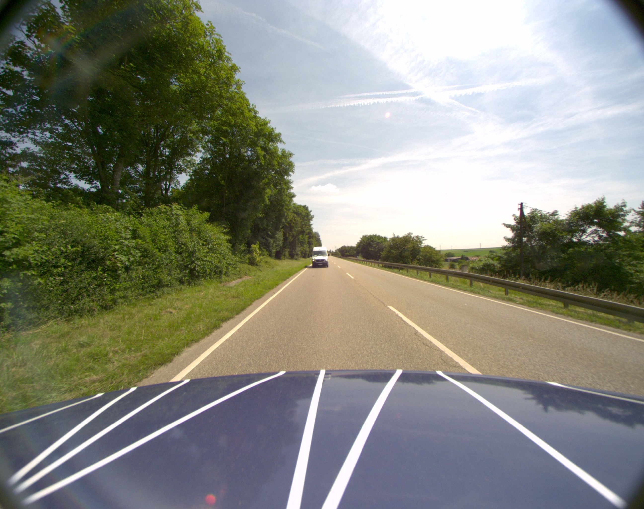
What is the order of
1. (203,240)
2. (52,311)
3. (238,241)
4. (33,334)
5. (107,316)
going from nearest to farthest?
(33,334) → (52,311) → (107,316) → (203,240) → (238,241)

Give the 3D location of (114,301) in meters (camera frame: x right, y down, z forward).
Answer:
(-5.89, 1.25, 6.37)

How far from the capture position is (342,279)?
14.5 metres

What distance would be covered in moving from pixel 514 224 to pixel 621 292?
10534mm

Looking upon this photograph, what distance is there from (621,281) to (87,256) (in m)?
34.7

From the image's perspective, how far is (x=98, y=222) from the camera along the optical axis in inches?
250

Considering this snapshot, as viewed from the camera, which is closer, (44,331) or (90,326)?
(44,331)

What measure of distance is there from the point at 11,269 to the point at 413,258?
25977 millimetres

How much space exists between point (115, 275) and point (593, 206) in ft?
117

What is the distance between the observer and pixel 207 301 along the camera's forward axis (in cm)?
798

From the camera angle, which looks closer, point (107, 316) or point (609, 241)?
point (107, 316)

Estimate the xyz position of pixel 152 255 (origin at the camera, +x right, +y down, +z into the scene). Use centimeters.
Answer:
(-581, -6, 769)

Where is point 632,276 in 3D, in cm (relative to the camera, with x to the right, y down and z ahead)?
(2665, 164, 1945)

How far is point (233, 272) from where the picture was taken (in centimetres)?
1588

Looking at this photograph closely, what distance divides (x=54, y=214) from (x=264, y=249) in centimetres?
2799

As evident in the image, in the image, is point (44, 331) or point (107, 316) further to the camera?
point (107, 316)

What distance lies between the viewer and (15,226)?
14.2 ft

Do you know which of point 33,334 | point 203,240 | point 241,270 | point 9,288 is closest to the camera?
point 9,288

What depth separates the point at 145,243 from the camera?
7552 mm

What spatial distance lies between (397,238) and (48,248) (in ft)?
87.4

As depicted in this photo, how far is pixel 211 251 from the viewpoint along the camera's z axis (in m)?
12.2

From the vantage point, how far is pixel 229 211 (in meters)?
18.4

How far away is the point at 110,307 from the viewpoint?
20.0 ft
